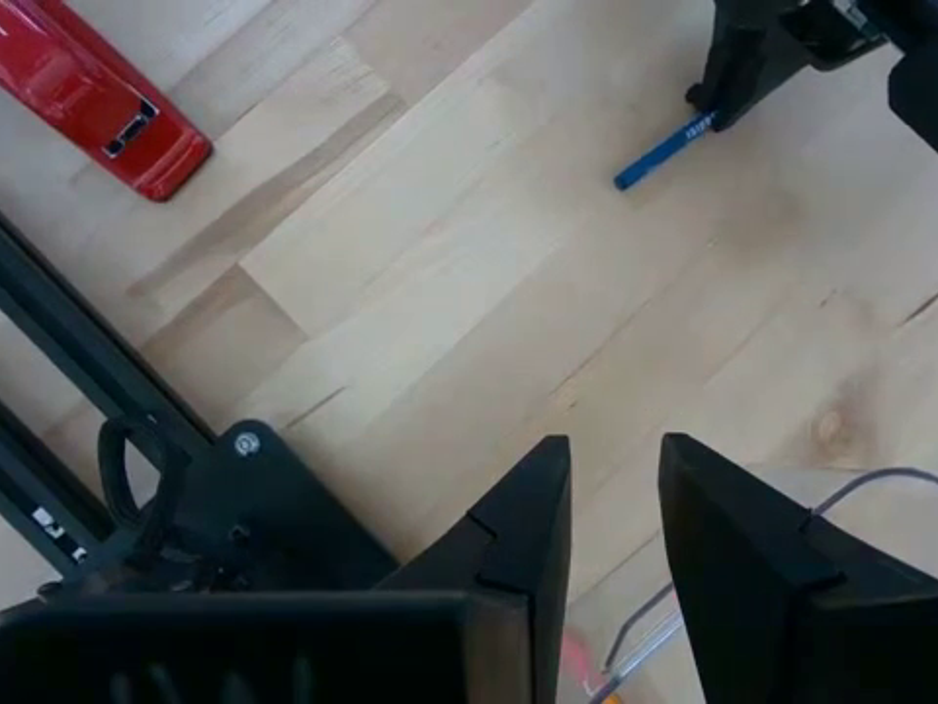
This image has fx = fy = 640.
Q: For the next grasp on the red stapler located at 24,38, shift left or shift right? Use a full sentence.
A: To bring the tool in line with the red stapler located at 24,38, nudge it left.
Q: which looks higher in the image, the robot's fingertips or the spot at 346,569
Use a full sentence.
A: The robot's fingertips are higher in the image.
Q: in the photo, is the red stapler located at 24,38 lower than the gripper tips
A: No.
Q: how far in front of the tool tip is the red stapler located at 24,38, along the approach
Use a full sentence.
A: Along the tool axis, the red stapler located at 24,38 sits beyond the tool tip by 0.154 metres.
